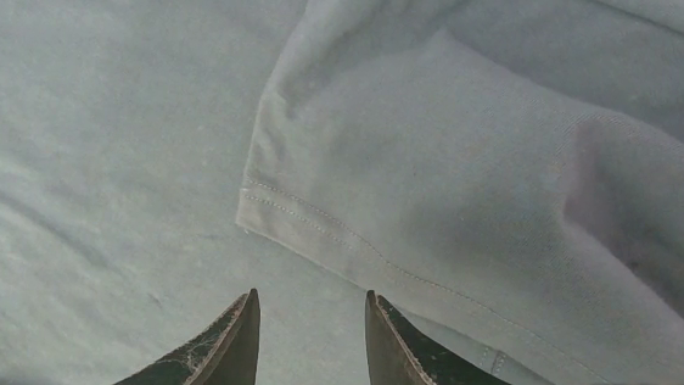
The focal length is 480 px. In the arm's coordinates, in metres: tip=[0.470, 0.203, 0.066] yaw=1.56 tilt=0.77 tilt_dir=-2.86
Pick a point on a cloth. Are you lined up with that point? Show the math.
Cloth: at (477, 122)
Spot straight below the gripper: (344, 275)
Gap right in the picture ≈ 0.050 m
Gap up in the picture ≈ 0.060 m
Picture right, in the arm's axes = (cos(yaw), sin(yaw)) = (cos(1.56), sin(1.56)) = (0.011, 1.000)
Picture up, in the arm's axes = (-sin(yaw), cos(yaw)) = (-1.000, 0.011)
Move = gap right × picture right + gap up × picture up = 0.050 × (0.011, 1.000) + 0.060 × (-1.000, 0.011) = (-0.059, 0.051) m
New position = tip + move = (0.470, 0.203) + (-0.059, 0.051) = (0.411, 0.254) m
Distance to move = √((-0.059)² + 0.051²) = 0.078 m
Lined up (within 0.02 m)? 0.078 ≥ 0.02, so no
